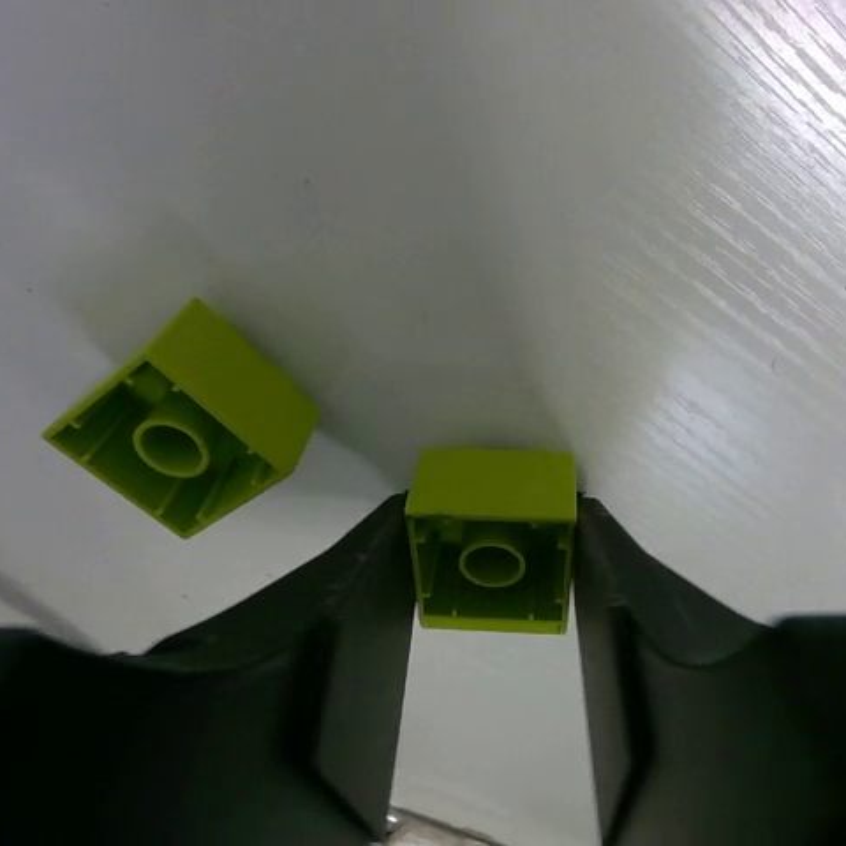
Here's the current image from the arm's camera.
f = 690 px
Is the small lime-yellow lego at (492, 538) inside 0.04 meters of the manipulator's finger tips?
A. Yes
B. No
A

